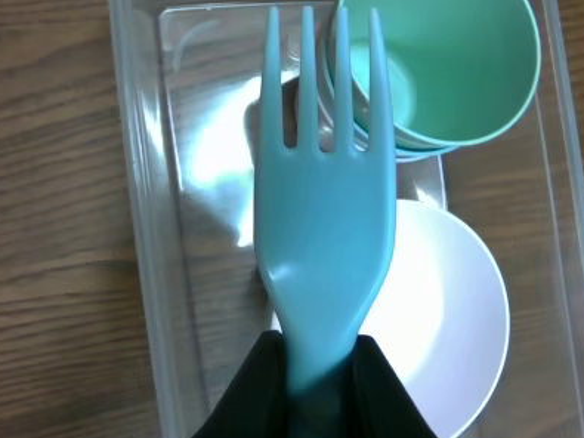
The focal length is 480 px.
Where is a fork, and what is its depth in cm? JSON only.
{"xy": [324, 206], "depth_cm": 9.5}
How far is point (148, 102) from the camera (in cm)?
25.9
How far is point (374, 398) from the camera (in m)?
0.067
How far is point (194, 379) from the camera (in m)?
0.256
